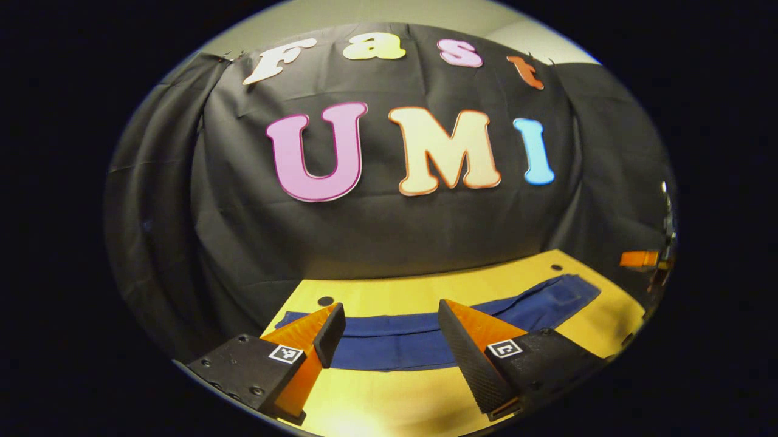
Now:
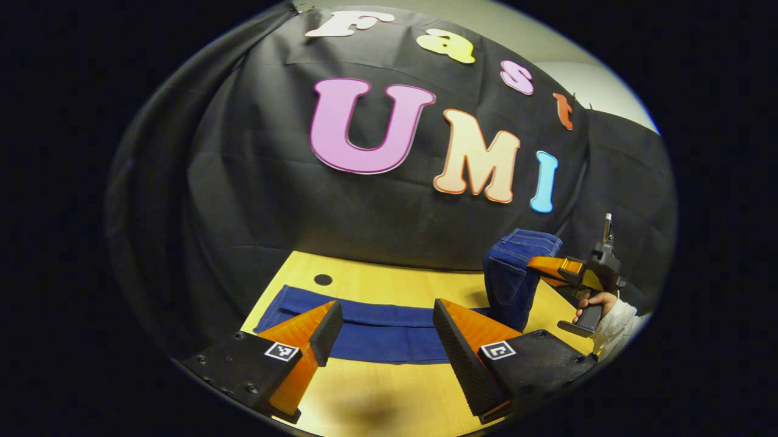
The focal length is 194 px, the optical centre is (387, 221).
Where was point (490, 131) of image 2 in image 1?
[447, 116]
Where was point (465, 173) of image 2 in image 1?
[432, 168]
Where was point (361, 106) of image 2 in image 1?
[308, 138]
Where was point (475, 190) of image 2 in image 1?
[451, 183]
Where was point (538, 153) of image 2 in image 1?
[515, 122]
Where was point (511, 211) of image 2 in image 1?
[505, 192]
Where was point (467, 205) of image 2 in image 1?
[448, 200]
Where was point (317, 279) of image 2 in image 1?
[320, 301]
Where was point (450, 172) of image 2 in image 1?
[414, 172]
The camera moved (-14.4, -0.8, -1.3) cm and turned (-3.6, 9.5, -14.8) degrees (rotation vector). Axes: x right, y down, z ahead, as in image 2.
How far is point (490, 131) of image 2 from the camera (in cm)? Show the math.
Match in image 1: (447, 116)
Lens distortion: too large to triangulate
Depth ≈ 47.9 cm
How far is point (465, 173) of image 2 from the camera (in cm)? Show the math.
Match in image 1: (432, 168)
Lens distortion: too large to triangulate
Depth ≈ 53.4 cm
